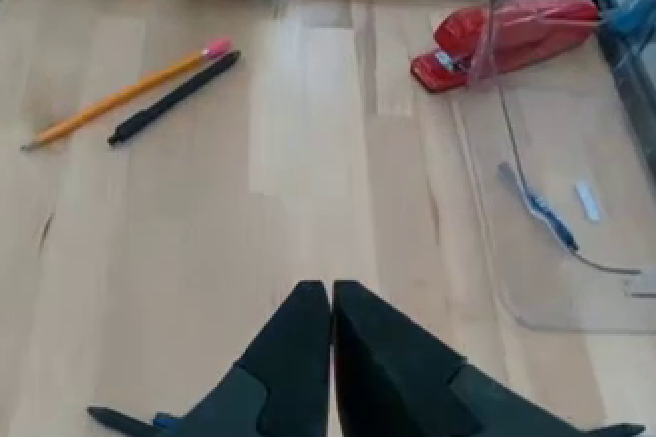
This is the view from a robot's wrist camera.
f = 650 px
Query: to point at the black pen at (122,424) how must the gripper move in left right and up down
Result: left 10.5 centimetres; down 20.6 centimetres
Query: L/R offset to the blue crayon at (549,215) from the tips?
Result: right 19.8 centimetres
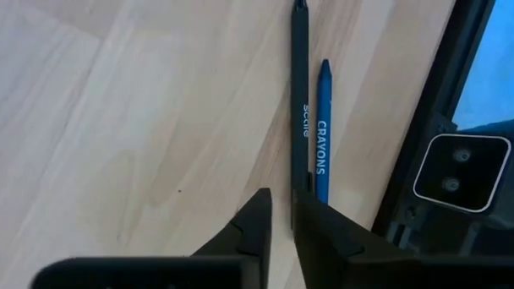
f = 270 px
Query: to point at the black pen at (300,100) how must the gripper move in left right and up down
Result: right 1.6 centimetres; up 3.1 centimetres
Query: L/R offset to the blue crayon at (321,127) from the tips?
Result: right 2.9 centimetres
